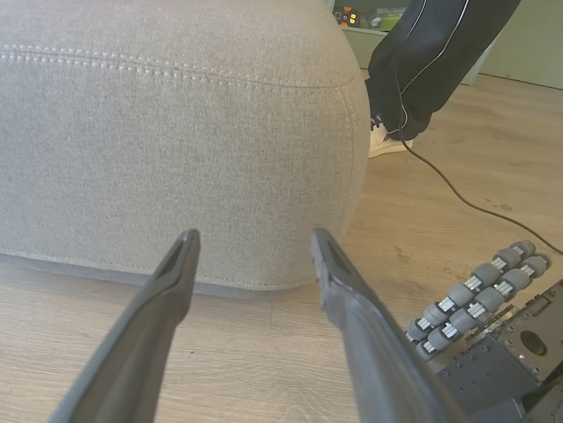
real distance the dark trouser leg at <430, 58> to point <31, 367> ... 36 inches
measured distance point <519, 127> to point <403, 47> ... 35 inches
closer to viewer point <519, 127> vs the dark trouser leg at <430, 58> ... the dark trouser leg at <430, 58>
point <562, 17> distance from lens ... 60 inches
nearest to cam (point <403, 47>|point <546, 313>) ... point <546, 313>
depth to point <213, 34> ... 9 inches
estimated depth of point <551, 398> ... 11 inches
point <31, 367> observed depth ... 13 inches
